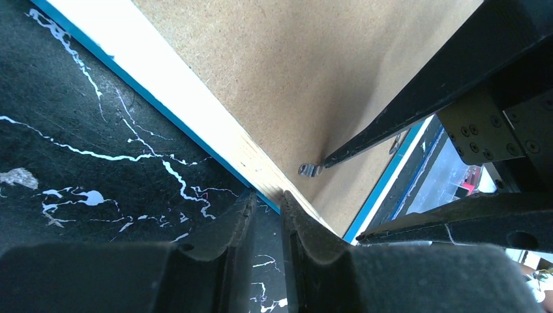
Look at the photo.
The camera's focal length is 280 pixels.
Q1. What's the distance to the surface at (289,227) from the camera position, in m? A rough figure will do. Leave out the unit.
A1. 0.09

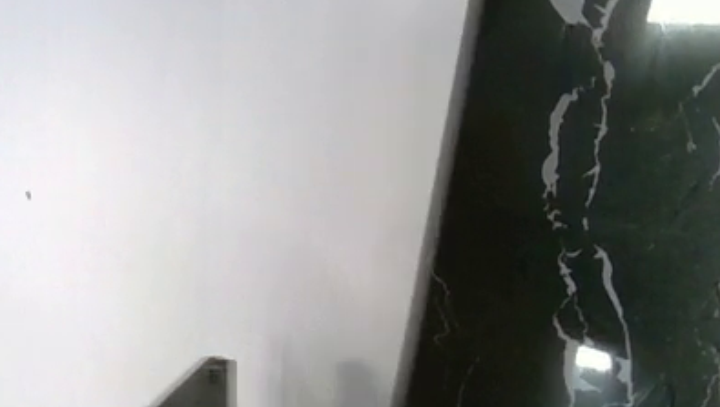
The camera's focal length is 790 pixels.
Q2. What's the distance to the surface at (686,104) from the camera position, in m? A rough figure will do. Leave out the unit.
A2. 0.20

